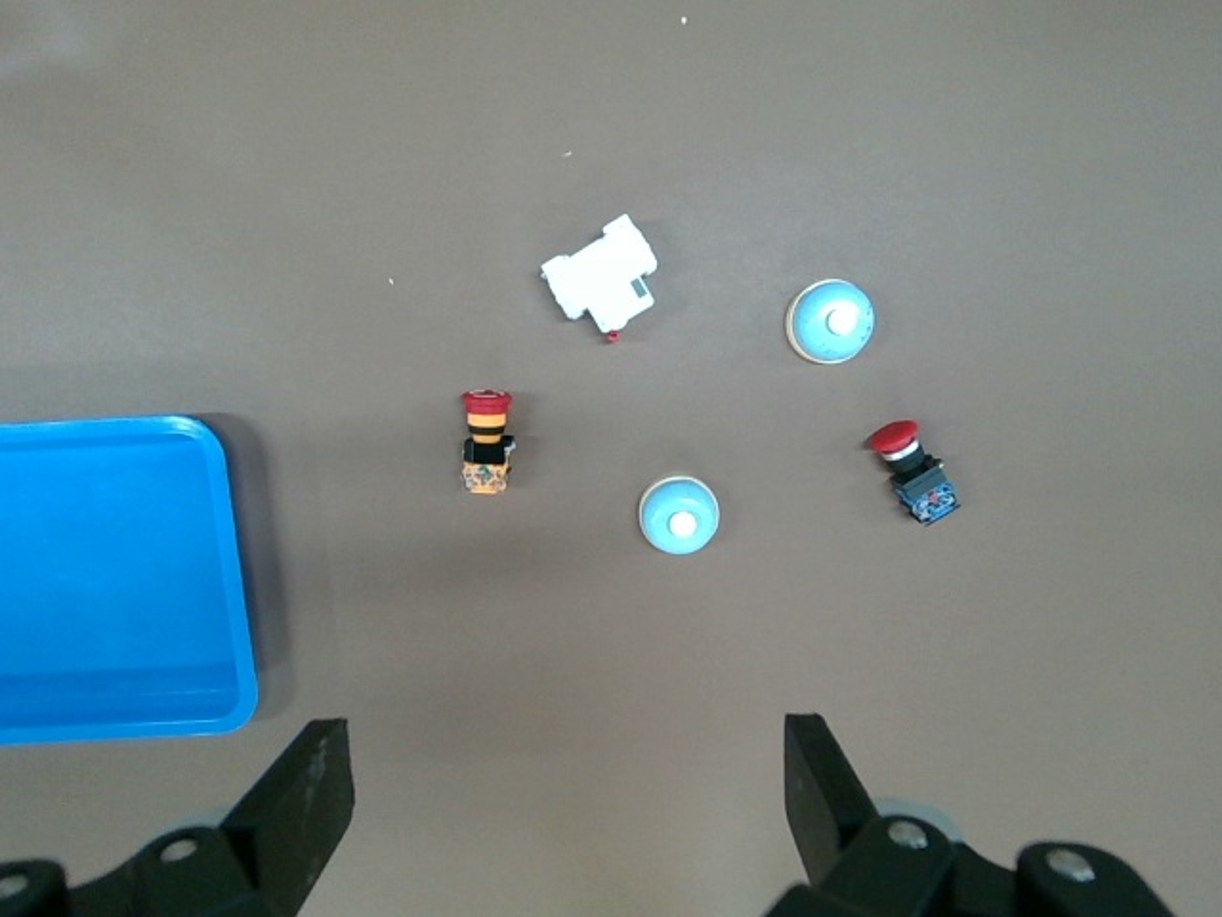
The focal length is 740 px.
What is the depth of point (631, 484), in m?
0.60
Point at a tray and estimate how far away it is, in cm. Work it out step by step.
Pixel: (125, 629)
Edges: (114, 418), (130, 735)
Span in pixels = sqrt((130 - 114)^2 + (735 - 418)^2) = 317 px
Actual span ≈ 26.0 cm
Distance = focal length * actual span / span in pixels = 740 * 26.0 / 317 = 60.7 cm
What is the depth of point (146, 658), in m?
0.62
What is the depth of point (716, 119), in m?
0.55
